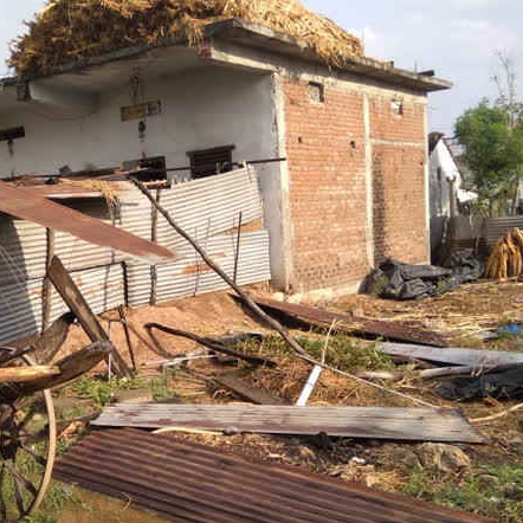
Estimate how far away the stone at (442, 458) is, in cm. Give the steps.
Endpoints: (415, 454), (470, 461)
Actual span ≈ 40.6 cm
Span in pixels = √((470 − 415)² + (461 − 454)²) = 55 px
Focal length ≈ 630 px
Depth = focal length × actual span / span in pixels = 630 × 40.6 / 55 = 465.1 cm
